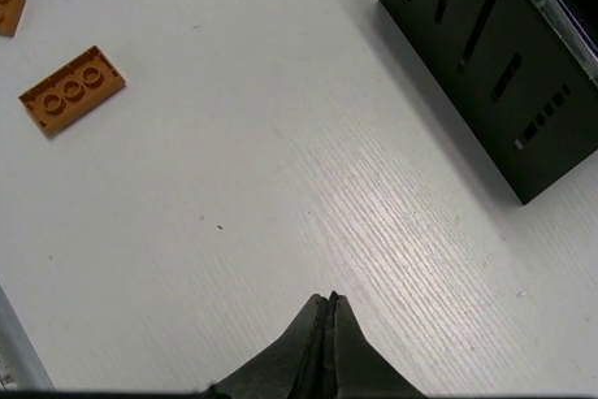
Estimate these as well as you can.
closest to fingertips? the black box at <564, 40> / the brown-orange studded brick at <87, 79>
the black box
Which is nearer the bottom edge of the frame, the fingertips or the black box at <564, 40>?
the fingertips
